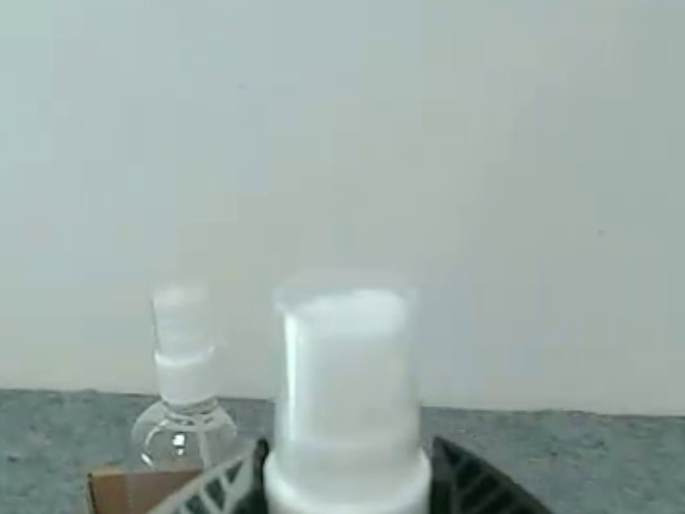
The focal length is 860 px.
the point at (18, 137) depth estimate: 22in
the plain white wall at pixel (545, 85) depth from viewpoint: 21in
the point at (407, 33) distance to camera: 21in
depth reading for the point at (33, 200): 22in
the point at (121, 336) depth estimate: 24in
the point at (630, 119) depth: 22in
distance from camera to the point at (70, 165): 22in
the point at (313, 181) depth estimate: 22in
